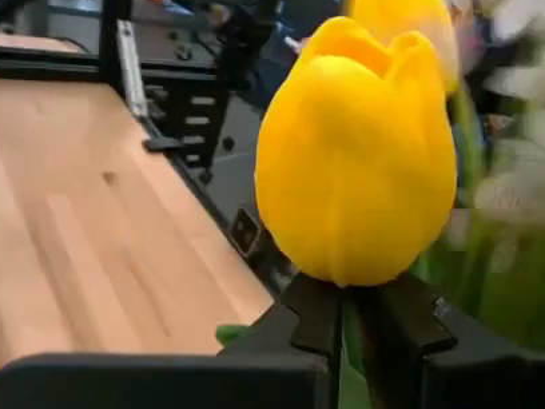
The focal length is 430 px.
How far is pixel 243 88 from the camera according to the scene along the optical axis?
89.7cm

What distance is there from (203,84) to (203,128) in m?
0.091

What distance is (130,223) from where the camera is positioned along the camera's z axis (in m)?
0.478

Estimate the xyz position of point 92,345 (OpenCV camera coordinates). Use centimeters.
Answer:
(-14.1, 11.1, 35.3)

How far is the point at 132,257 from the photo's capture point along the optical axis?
1.443 feet

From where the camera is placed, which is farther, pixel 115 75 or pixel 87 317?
pixel 115 75

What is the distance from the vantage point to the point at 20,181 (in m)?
0.481

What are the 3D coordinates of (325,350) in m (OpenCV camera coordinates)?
(0.007, 0.020, 0.060)

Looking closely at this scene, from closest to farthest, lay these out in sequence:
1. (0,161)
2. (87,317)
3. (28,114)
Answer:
1. (87,317)
2. (0,161)
3. (28,114)

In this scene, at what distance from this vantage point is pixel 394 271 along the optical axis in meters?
0.085

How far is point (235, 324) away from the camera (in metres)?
0.407

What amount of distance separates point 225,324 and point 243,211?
0.403 ft

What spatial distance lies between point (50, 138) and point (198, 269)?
0.274 meters

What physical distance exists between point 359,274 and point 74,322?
340 millimetres

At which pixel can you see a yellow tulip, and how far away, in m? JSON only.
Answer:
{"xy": [357, 171], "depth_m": 0.079}

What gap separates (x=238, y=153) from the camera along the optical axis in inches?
96.97

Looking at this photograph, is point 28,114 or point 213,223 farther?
point 28,114

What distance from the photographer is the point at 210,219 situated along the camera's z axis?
1.718 ft
